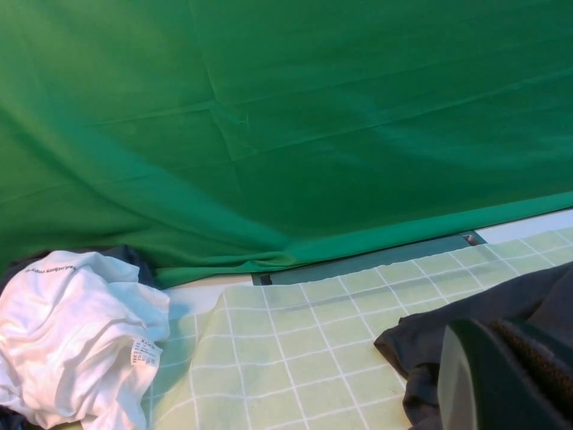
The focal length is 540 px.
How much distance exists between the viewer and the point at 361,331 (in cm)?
56.2

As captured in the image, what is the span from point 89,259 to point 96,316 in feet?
0.275

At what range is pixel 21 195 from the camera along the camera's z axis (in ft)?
2.024

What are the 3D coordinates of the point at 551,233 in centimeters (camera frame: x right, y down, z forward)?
(33.5, 2.3, 69.0)

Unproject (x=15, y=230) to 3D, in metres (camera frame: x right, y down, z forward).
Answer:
(-0.320, 0.018, 0.633)

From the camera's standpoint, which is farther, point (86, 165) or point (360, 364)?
point (86, 165)

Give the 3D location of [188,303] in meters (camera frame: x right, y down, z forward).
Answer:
(-0.117, 0.106, 0.642)

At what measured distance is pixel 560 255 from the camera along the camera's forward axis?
0.644 m

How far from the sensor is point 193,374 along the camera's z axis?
0.504 meters

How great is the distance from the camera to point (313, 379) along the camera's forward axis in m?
0.507

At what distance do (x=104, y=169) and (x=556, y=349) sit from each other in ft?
1.920

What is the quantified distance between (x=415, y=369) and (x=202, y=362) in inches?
7.82

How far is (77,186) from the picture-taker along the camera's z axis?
62.1cm

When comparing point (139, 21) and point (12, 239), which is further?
point (12, 239)

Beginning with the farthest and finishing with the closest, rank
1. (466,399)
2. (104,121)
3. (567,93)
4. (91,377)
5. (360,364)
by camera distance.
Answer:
(567,93) → (104,121) → (360,364) → (91,377) → (466,399)

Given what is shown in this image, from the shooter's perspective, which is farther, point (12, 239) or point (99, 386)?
point (12, 239)

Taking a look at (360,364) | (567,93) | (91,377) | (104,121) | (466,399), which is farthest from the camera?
(567,93)

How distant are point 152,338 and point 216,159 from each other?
0.222 m

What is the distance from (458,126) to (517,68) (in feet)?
0.308

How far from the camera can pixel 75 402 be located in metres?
0.462

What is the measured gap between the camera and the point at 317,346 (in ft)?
1.794

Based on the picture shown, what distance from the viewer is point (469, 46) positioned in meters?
0.638

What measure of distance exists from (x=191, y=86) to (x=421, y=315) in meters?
0.347
